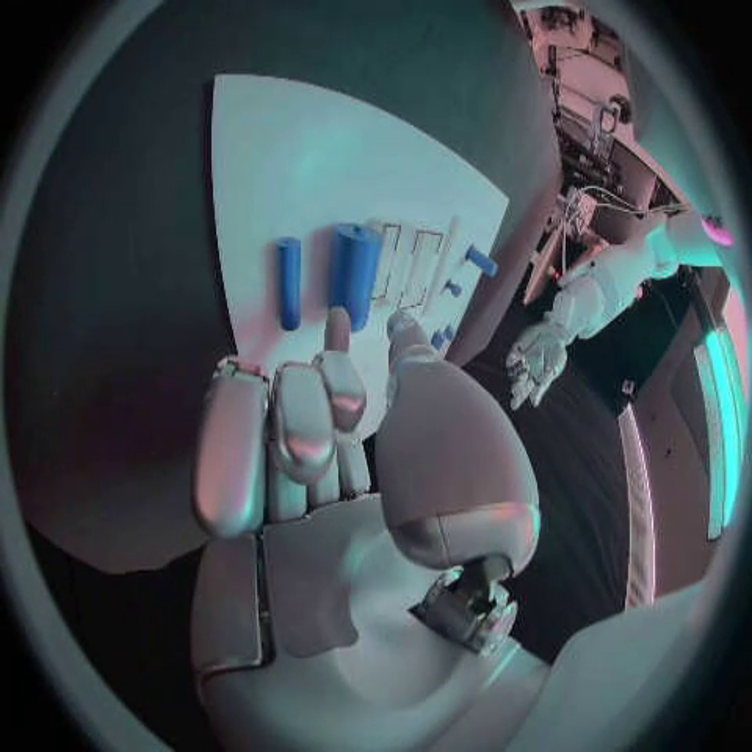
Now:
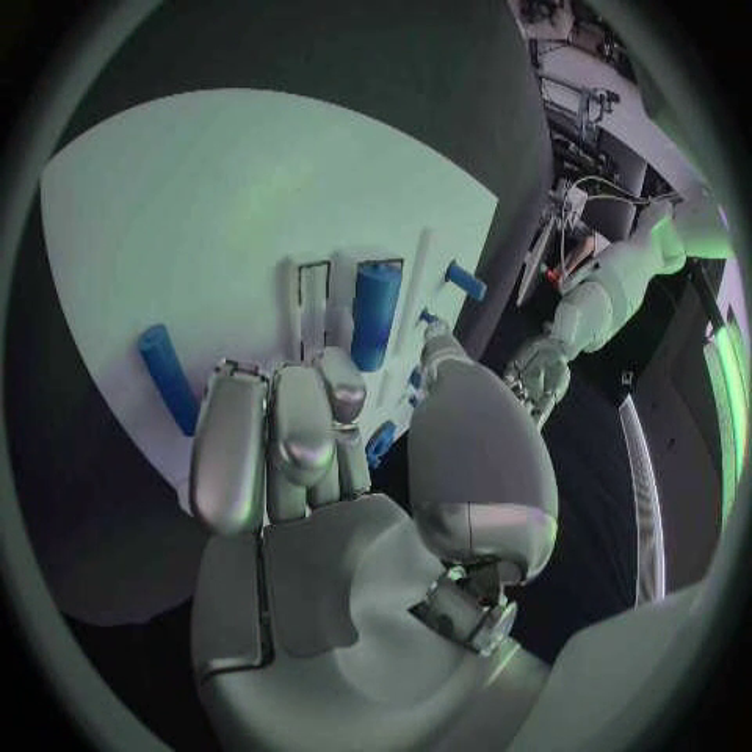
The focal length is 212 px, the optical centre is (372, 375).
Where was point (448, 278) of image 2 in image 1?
[468, 257]
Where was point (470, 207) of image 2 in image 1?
[485, 203]
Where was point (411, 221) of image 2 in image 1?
[445, 209]
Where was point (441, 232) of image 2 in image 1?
[464, 220]
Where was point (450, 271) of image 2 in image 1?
[469, 252]
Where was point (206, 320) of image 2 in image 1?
[315, 246]
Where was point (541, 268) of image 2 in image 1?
[549, 270]
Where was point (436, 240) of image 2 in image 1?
[460, 226]
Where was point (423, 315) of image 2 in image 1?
[448, 284]
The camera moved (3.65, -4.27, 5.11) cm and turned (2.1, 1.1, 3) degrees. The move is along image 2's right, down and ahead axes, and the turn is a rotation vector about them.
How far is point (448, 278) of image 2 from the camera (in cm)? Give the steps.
In image 1: (468, 257)
Lens distortion: too large to triangulate
Estimated depth ≈ 21.2 cm
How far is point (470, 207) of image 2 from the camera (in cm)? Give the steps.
In image 1: (485, 203)
Lens distortion: too large to triangulate
Estimated depth ≈ 19.2 cm
